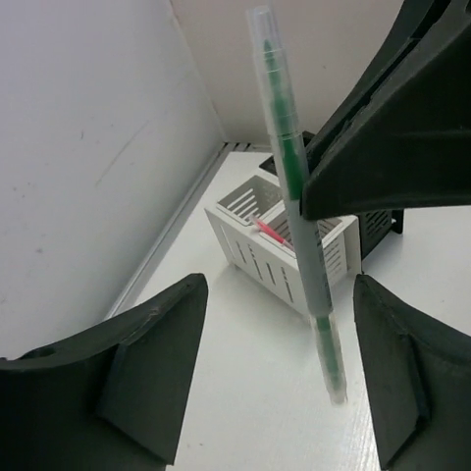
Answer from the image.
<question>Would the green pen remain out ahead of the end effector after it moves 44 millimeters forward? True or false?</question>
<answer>False</answer>
